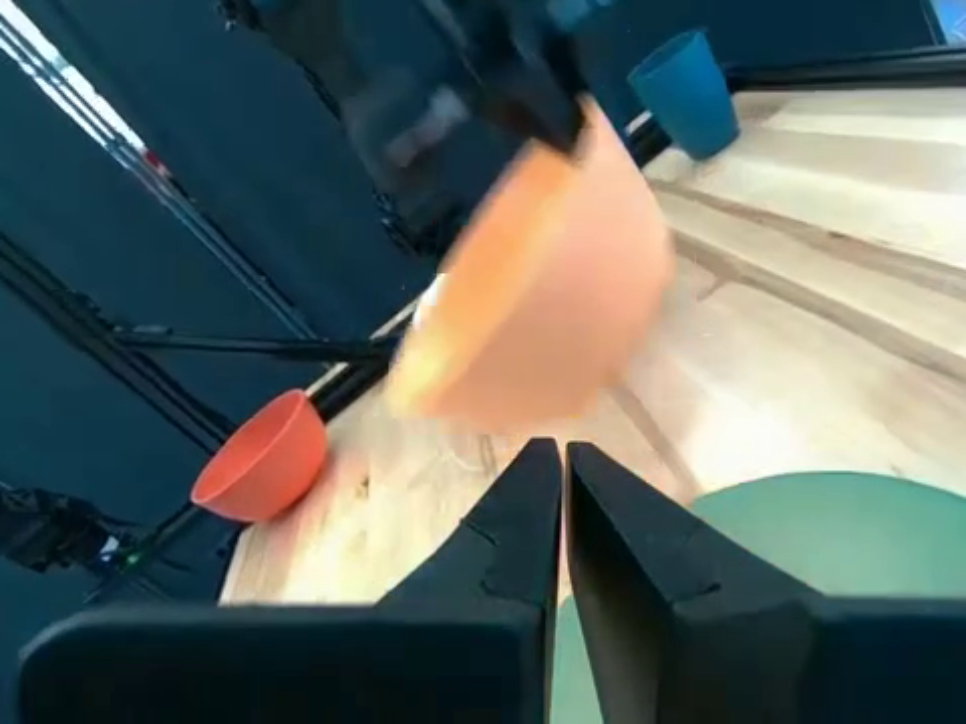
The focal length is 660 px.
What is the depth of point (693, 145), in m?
0.635
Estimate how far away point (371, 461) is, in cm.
62.1
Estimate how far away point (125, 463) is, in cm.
169.0
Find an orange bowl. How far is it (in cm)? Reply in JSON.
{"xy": [256, 475], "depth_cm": 61.1}
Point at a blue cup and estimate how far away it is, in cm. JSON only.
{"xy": [677, 79], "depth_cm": 58.9}
